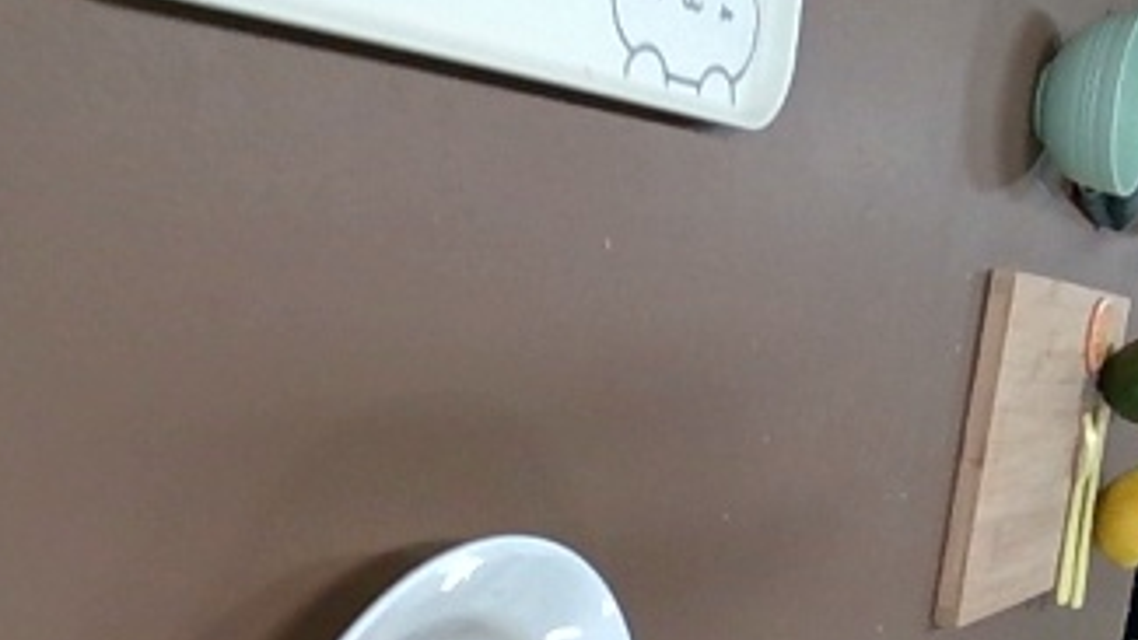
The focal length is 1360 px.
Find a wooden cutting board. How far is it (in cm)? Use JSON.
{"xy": [1031, 386], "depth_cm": 93.7}
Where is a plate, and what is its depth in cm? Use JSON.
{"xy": [502, 610], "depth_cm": 45.6}
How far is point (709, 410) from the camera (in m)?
0.597
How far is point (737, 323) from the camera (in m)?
0.603
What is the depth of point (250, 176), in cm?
36.3
